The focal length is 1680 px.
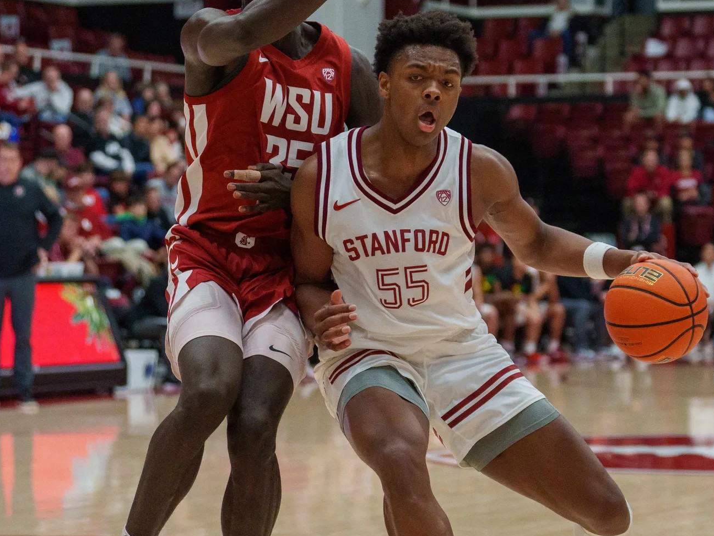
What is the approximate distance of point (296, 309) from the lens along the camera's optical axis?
461 cm

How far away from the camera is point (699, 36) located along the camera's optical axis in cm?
2504

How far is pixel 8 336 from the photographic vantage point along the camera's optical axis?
44.6 feet

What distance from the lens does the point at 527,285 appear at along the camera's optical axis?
19082 mm

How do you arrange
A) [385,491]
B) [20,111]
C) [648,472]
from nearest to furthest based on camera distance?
[385,491] → [648,472] → [20,111]

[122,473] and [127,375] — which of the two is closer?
[122,473]

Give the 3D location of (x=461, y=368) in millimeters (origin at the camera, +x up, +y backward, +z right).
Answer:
(-270, -4516, 283)

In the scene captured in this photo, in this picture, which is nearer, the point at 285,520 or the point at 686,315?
the point at 686,315

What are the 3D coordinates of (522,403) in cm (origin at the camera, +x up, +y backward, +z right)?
(-36, -446, 44)

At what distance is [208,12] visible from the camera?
448cm

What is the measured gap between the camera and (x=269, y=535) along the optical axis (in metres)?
4.50

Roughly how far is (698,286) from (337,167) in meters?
1.06

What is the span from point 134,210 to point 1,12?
310 inches

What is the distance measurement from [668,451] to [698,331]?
533 cm

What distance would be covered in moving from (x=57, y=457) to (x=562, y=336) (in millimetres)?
10733

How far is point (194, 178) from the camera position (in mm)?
4705

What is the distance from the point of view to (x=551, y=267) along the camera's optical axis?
4828mm

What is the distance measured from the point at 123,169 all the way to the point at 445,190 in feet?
45.0

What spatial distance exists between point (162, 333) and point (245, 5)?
10.5 m

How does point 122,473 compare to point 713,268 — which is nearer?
point 122,473

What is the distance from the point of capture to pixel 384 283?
4.48m

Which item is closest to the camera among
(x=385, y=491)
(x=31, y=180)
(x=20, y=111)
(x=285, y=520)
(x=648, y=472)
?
(x=385, y=491)

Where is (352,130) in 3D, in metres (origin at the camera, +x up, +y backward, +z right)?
(0.37, -4.58, -0.01)
